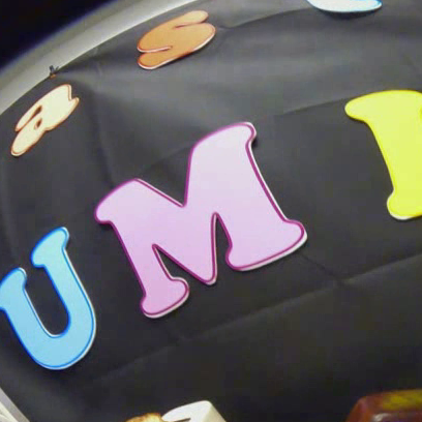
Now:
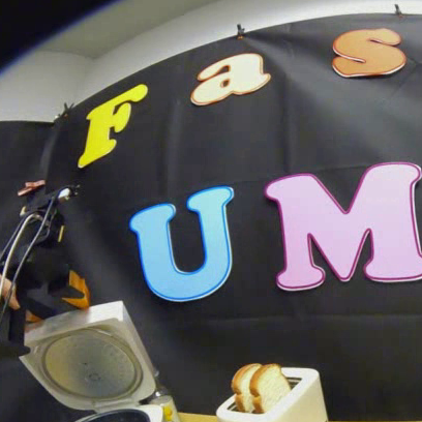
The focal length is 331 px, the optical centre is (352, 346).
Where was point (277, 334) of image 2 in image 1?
[175, 367]
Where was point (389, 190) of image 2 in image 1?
[223, 162]
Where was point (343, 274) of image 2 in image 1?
[207, 276]
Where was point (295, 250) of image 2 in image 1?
[146, 269]
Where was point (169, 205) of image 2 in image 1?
[18, 269]
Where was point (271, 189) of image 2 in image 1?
[101, 212]
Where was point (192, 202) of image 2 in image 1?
[36, 257]
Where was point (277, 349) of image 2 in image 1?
[181, 384]
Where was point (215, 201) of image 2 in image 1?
[55, 247]
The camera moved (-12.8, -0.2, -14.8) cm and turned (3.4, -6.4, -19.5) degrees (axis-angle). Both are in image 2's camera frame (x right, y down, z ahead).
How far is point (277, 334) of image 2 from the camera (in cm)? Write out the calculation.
Same point in image 1: (175, 367)
Lens distortion: too large to triangulate
Estimated depth ≈ 79.7 cm
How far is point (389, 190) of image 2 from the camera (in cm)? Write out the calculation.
Same point in image 1: (223, 162)
Lens distortion: too large to triangulate
Estimated depth ≈ 66.3 cm
